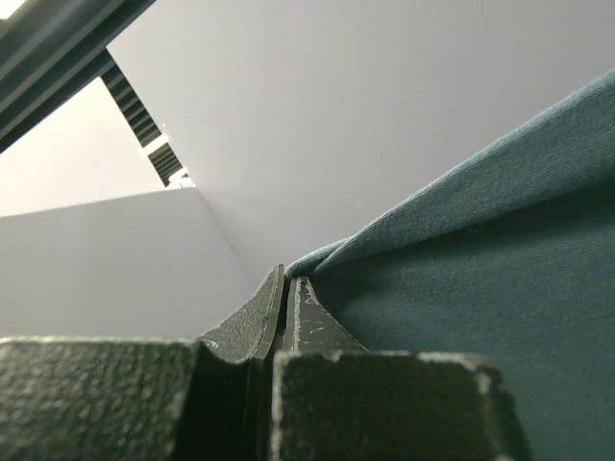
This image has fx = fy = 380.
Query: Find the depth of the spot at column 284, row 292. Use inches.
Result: Close to 4.6 in.
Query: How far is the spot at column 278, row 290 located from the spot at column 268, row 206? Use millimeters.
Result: Looks like 639 mm.
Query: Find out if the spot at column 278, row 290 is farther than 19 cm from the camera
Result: no
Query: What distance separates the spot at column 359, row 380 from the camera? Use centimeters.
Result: That's 3.2 cm.
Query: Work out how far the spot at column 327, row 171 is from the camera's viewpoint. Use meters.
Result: It's 0.700 m away.
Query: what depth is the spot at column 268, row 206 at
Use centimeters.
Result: It's about 74.7 cm away.
